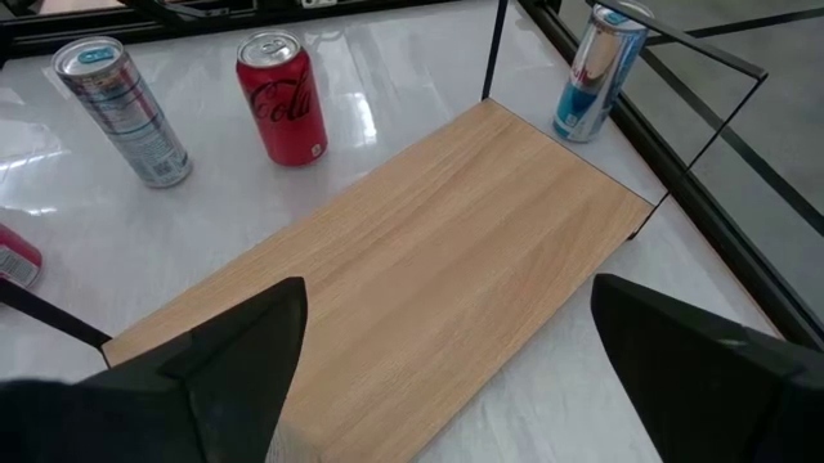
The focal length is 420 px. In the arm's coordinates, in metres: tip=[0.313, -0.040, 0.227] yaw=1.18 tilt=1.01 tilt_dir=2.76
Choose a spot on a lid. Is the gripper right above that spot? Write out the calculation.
Lid: at (271, 46)
Spot straight below the gripper: (427, 445)
Offset right in the image ~ -0.131 m
Offset up in the image ~ 0.295 m
Image right, in the arm's axes = (cos(yaw), sin(yaw)) = (cos(1.18), sin(1.18)) = (0.381, 0.925)
Image up, in the arm's axes = (-sin(yaw), cos(yaw)) = (-0.925, 0.381)
Move = offset right * image right + offset up * image up = -0.131 * (0.381, 0.925) + 0.295 * (-0.925, 0.381) = (-0.323, -0.009) m
Target = tip + move = (0.313, -0.040) + (-0.323, -0.009) = (-0.010, -0.049) m
Length of the move = sqrt((-0.323)**2 + (-0.009)**2) = 0.323 m
Lined up (within 0.02 m)? 0.323 >= 0.02, so no
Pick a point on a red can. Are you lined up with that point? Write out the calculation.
Red can: at (276, 77)
Spot straight below the gripper: (427, 445)
Offset right in the image ~ -0.125 m
Offset up in the image ~ 0.269 m
Image right, in the arm's axes = (cos(yaw), sin(yaw)) = (cos(1.18), sin(1.18)) = (0.381, 0.925)
Image up, in the arm's axes = (-sin(yaw), cos(yaw)) = (-0.925, 0.381)
Move = offset right * image right + offset up * image up = -0.125 * (0.381, 0.925) + 0.269 * (-0.925, 0.381) = (-0.296, -0.013) m
Target = tip + move = (0.313, -0.040) + (-0.296, -0.013) = (0.017, -0.053) m
Length of the move = sqrt((-0.296)**2 + (-0.013)**2) = 0.296 m
Lined up (within 0.02 m)? 0.296 >= 0.02, so no
